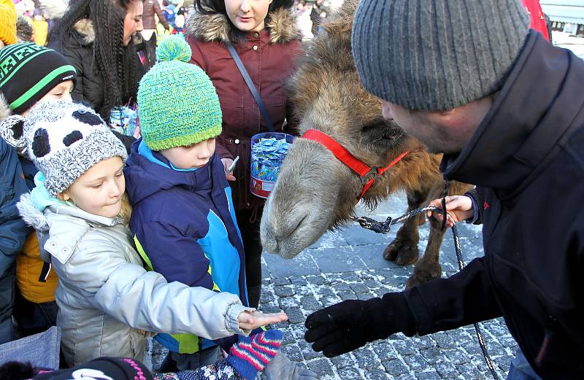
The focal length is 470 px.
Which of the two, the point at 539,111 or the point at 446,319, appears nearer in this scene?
the point at 539,111

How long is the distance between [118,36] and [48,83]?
1.66m

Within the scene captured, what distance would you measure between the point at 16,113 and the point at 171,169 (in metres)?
1.33

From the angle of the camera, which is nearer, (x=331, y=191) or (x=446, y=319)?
(x=446, y=319)

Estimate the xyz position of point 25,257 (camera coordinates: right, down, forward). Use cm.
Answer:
(-151, 38, 264)

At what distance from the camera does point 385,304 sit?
2.17m

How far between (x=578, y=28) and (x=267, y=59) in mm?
14850

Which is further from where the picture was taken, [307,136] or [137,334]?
[307,136]

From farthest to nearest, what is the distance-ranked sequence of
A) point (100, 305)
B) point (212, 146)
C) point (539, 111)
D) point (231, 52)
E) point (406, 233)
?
point (406, 233) → point (231, 52) → point (212, 146) → point (100, 305) → point (539, 111)

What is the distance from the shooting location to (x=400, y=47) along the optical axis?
1329mm

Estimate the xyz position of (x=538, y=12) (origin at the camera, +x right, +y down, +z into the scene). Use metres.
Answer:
(1.56, -1.13, 2.95)

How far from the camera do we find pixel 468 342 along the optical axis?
3793 mm

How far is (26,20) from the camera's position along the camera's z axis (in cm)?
705

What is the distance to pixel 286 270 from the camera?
4684mm

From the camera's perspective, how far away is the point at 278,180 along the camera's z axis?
8.91ft

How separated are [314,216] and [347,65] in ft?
3.00

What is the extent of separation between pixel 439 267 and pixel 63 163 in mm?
3591

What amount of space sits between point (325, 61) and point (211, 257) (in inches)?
54.3

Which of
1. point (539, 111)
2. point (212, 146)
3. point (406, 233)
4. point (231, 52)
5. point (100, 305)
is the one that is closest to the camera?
point (539, 111)

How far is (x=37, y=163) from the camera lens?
6.95 feet

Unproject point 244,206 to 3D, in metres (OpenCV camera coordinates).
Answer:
(-0.33, 0.12, 3.29)

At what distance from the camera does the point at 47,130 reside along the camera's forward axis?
206 centimetres

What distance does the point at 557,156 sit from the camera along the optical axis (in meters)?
1.23
